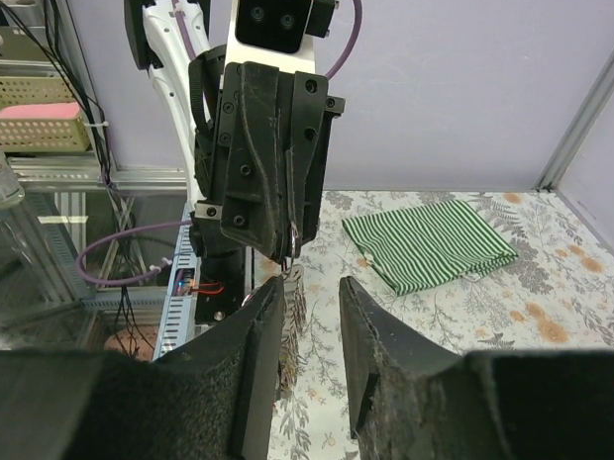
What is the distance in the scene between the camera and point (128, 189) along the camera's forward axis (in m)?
0.802

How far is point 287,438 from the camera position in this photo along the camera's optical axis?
1.491ft

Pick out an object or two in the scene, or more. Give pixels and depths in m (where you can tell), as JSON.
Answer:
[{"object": "cloth", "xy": [430, 242], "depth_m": 0.718}, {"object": "hanging strip", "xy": [292, 313]}]

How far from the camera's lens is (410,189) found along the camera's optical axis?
91.6 centimetres

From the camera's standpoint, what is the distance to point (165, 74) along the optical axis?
0.486 m

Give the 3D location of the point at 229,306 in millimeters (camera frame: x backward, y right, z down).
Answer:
(-577, -115, 114)

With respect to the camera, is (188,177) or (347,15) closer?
(188,177)

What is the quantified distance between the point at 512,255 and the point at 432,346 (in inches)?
27.92

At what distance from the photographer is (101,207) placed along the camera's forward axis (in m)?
0.780

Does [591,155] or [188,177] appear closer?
[188,177]

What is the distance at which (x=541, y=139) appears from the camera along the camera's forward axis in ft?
2.890

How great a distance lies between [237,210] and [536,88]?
0.813m

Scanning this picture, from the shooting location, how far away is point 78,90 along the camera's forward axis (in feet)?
2.265

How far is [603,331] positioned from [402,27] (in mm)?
617

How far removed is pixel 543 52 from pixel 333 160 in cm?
46.2

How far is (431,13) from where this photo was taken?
68.1 centimetres

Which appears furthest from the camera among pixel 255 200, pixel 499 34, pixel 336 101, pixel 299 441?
pixel 499 34

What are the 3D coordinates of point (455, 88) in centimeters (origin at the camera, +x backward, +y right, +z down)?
(-77.8, 29.9, -28.6)
